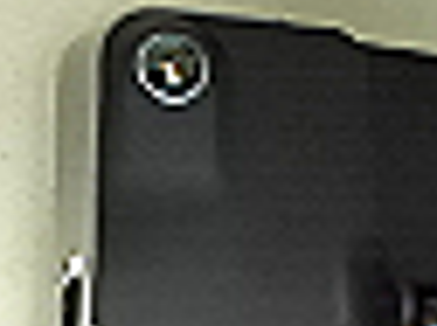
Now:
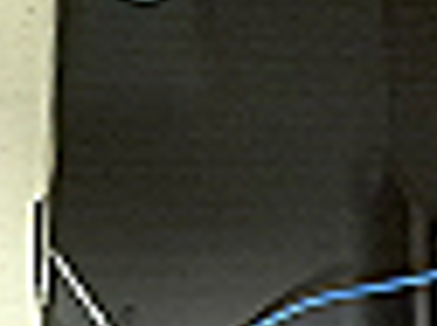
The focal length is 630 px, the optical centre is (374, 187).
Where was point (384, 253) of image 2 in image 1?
[377, 320]
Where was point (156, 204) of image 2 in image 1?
[183, 283]
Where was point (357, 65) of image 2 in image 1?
[351, 161]
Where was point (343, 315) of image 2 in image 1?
out of view
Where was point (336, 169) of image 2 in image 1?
[335, 252]
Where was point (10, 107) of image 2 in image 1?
out of view
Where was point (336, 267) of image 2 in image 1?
out of view
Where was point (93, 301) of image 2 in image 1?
out of view
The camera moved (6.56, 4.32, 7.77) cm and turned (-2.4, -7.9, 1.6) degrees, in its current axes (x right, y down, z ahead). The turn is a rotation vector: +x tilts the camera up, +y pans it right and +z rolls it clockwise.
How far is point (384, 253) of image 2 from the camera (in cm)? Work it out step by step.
Same point in image 1: (377, 320)
Lens distortion: small
Corrected for the turn = (377, 320) rotated by (2.4, 7.9, -1.6) degrees = (467, 293)
Parallax in x = 467 - 384 = 83 px
Pixels from centre = 467 - 374 = 93 px
Depth = (focal length * move right - pixels from centre * move ahead) / parallax = (630 * 6.56 - 93 * 7.77) / 83 = (4132.8 - 722.61) / 83 = 3410.19 / 83 = 41.1 cm
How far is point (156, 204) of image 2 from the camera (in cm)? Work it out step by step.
Same point in image 1: (183, 283)
Lens distortion: small
Corrected for the turn = (183, 283) rotated by (2.4, 7.9, -1.6) degrees = (278, 257)
Parallax in x = 278 - 156 = 122 px
Pixels from centre = 278 - 374 = -96 px
Depth = (focal length * move right - pixels from centre * move ahead) / parallax = (630 * 6.56 - (-96) * 7.77) / 122 = (4132.8 - (-745.92)) / 122 = 4878.72 / 122 = 40.0 cm
